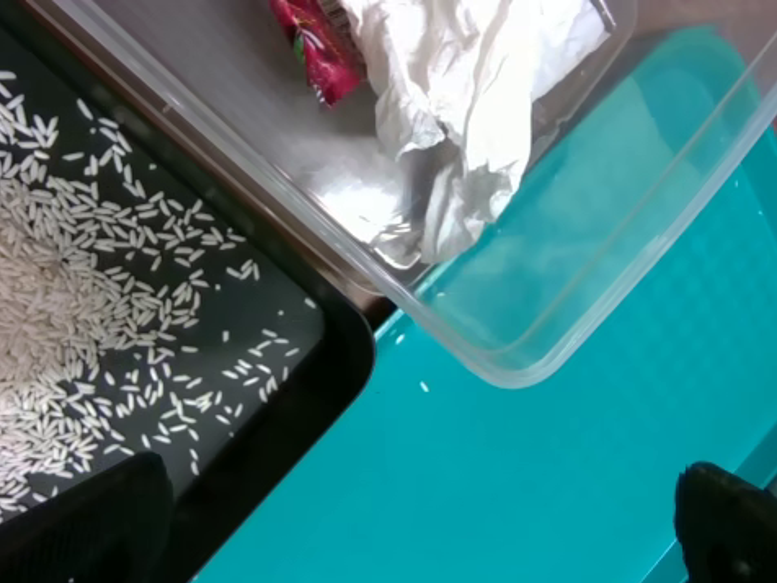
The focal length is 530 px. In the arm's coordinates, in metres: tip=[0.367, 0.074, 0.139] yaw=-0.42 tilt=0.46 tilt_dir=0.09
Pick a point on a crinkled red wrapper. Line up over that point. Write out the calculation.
Crinkled red wrapper: at (310, 33)
Spot straight below the gripper: (283, 298)
Gap right in the picture ≈ 0.005 m
Gap up in the picture ≈ 0.095 m
Picture right, in the arm's axes = (cos(yaw), sin(yaw)) = (cos(-0.42), sin(-0.42)) = (0.913, -0.408)
Picture up, in the arm's axes = (-sin(yaw), cos(yaw)) = (0.408, 0.913)
Move = gap right · picture right + gap up · picture up = 0.005 · (0.913, -0.408) + 0.095 · (0.408, 0.913) = (0.043, 0.085) m
Target = tip + move = (0.367, 0.074) + (0.043, 0.085) = (0.410, 0.159) m
Distance to move = √(0.043² + 0.085²) = 0.095 m
Lined up to begin with (within 0.02 m)? 0.095 ≥ 0.02, so no
